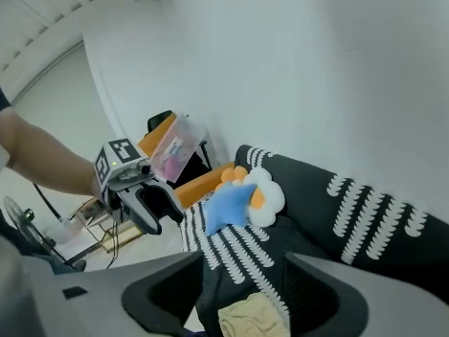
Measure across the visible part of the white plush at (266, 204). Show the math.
Physical size ≈ 31.1 cm
Opposite edges: (259, 167), (270, 225)
Size in pixels = √((270 - 259)² + (225 - 167)²) = 59 px
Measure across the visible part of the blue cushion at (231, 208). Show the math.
Physical size ≈ 24.2 cm
Opposite edges: (204, 210), (247, 207)
Size in pixels = √((247 - 204)² + (210 - 207)²) = 43 px
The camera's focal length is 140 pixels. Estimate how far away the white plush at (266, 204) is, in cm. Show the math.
Distance = focal length × physical size / size in pixels = 140 × 31.1 / 59 = 73.8 cm
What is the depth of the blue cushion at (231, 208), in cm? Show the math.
Distance = focal length × physical size / size in pixels = 140 × 24.2 / 43 = 78.8 cm
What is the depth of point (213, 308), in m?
0.445
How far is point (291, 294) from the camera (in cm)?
8.4
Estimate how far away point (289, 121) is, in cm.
55.7
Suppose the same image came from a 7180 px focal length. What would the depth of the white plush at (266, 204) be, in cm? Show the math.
Distance = focal length × physical size / size in pixels = 7180 × 31.1 / 59 = 3784.7 cm
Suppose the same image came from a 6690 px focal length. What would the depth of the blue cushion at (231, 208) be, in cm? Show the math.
Distance = focal length × physical size / size in pixels = 6690 × 24.2 / 43 = 3765.1 cm
